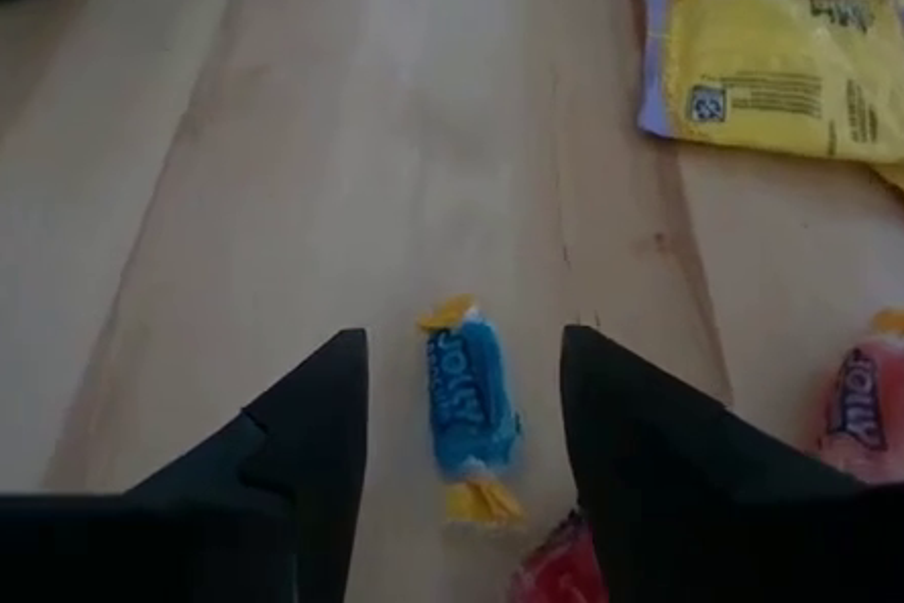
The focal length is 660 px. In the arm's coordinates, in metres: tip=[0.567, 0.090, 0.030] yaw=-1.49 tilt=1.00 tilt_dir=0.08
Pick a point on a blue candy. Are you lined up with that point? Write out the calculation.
Blue candy: at (465, 404)
Spot straight below the gripper: (442, 408)
Offset right in the picture ≈ 0.005 m
Offset up in the picture ≈ 0.001 m
Picture right, in the arm's axes = (cos(yaw), sin(yaw)) = (cos(-1.49), sin(-1.49)) = (0.081, -0.997)
Picture up, in the arm's axes = (-sin(yaw), cos(yaw)) = (0.997, 0.081)
Move = offset right × picture right + offset up × picture up = 0.005 × (0.081, -0.997) + 0.001 × (0.997, 0.081) = (0.001, -0.005) m
Target = tip + move = (0.567, 0.090) + (0.001, -0.005) = (0.568, 0.085) m
Length of the move = √(0.001² + (-0.005)²) = 0.005 m
Lined up (within 0.02 m)? 0.005 < 0.02, so yes
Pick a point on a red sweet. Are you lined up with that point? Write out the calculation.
Red sweet: at (569, 569)
Spot straight below the gripper: (442, 408)
Offset right in the picture ≈ 0.021 m
Offset up in the picture ≈ -0.028 m
Picture right, in the arm's axes = (cos(yaw), sin(yaw)) = (cos(-1.49), sin(-1.49)) = (0.081, -0.997)
Picture up, in the arm's axes = (-sin(yaw), cos(yaw)) = (0.997, 0.081)
Move = offset right × picture right + offset up × picture up = 0.021 × (0.081, -0.997) + (-0.028) × (0.997, 0.081) = (-0.026, -0.023) m
Target = tip + move = (0.567, 0.090) + (-0.026, -0.023) = (0.541, 0.067) m
Length of the move = √((-0.026)² + (-0.023)²) = 0.035 m
Lined up (within 0.02 m)? 0.035 ≥ 0.02, so no
